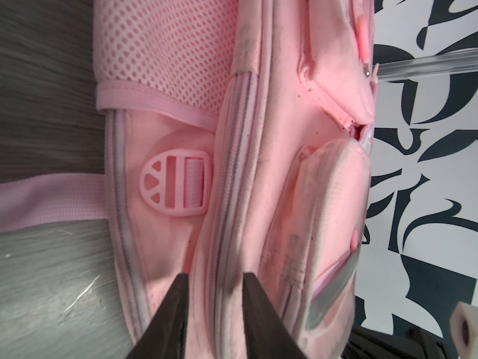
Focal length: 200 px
Quick one: gripper-relative move to the bag at column 237, row 87, all three components? Roughly is fine.

Right 11 millimetres / up 80 millimetres / forward 25 millimetres

How far ahead of the fingertips is the pink strap at column 48, row 198, measured along the gripper's pointing direction? Roughly is fine.

22 millimetres

how much to nudge the hand left or right for the pink strap at column 48, row 198
Roughly is fine.

Left 80 millimetres

